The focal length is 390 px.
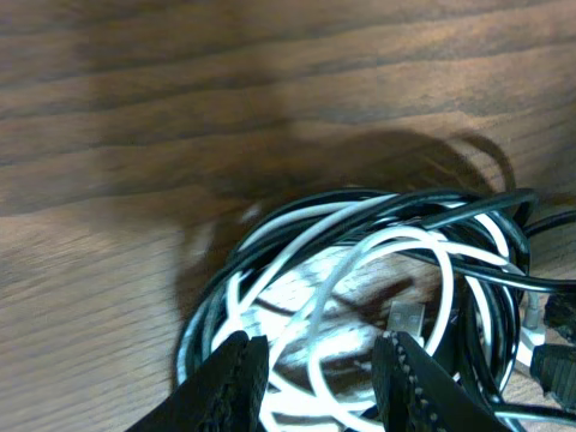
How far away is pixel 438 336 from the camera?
0.129 metres

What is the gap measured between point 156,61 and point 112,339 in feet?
0.301

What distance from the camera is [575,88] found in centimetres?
13.5

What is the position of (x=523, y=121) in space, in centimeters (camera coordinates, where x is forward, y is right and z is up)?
(13.5, 8.7, 3.5)

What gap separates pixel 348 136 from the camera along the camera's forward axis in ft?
0.428

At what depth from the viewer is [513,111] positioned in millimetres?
134

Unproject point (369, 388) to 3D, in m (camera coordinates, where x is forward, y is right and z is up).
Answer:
(0.151, 0.032, -0.068)

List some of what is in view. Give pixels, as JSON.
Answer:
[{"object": "white cable", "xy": [445, 282]}]

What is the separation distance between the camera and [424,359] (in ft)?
0.247

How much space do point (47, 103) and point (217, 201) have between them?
56 millimetres

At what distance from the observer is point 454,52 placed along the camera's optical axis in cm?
12.8

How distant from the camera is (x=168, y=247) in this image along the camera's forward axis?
0.132 meters

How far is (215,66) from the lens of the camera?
4.80 inches

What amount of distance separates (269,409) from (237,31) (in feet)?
0.424

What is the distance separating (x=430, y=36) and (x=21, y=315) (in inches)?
6.37
